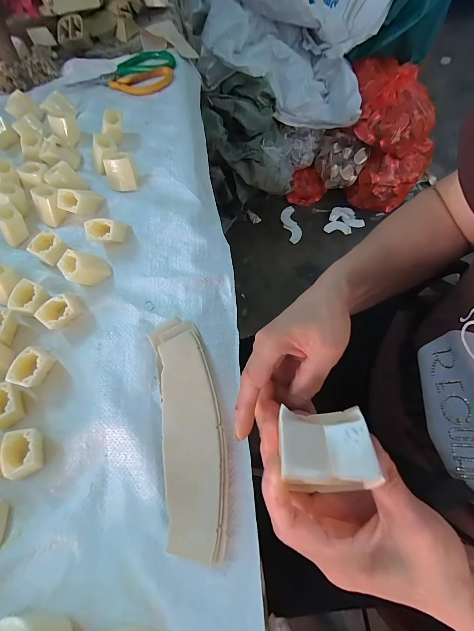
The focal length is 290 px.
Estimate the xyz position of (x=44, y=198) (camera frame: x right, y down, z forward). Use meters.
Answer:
(-0.242, -0.148, 0.361)

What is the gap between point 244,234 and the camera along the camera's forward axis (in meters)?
1.21

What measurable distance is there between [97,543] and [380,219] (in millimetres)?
1365

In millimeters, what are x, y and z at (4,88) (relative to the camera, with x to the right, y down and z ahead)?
(-423, -412, 521)

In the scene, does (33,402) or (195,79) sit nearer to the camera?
(33,402)

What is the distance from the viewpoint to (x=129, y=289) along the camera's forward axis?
33.5cm

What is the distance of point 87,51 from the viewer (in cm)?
53.6

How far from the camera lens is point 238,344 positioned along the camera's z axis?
309mm

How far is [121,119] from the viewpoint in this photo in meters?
0.42

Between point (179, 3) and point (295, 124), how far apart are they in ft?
1.75

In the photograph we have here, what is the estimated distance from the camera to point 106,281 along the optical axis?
34.0cm

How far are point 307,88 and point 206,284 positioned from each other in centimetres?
105.5

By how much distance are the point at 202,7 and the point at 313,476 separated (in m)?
1.25

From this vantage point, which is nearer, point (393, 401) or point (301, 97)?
point (393, 401)

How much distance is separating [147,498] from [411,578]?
0.644 ft

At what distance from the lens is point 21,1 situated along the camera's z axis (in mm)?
506

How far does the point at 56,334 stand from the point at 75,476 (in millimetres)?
151

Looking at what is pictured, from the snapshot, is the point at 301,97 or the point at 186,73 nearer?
the point at 186,73

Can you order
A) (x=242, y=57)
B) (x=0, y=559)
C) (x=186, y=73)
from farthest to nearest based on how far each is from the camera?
(x=242, y=57) > (x=186, y=73) > (x=0, y=559)

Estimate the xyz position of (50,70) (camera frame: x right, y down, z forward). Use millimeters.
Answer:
(-324, -426, 500)

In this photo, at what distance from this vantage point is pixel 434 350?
251 mm

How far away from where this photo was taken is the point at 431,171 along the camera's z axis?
125.7 centimetres

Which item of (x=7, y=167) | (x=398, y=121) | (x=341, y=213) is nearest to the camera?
(x=7, y=167)
